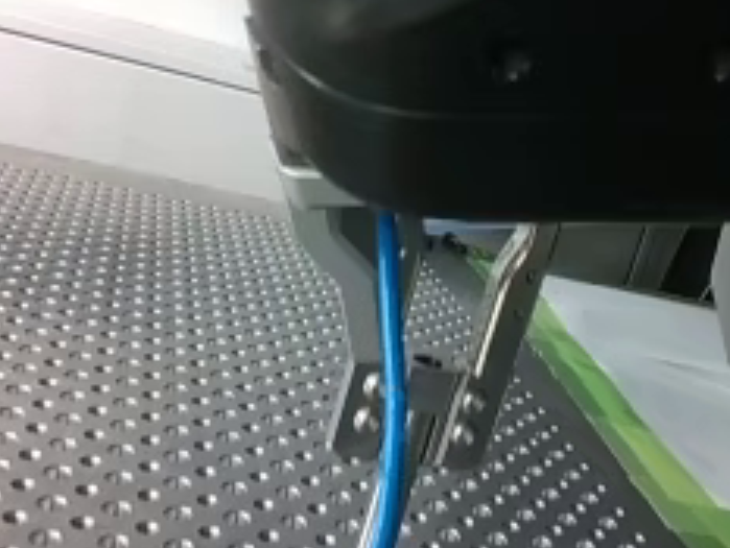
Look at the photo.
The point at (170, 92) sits 1.208 m from the camera.
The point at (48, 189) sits 0.683 m from the camera.
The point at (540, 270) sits 0.174 m from the camera.
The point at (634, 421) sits 0.530 m from the camera.
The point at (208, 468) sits 0.372 m from the camera.
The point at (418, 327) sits 0.596 m from the camera.
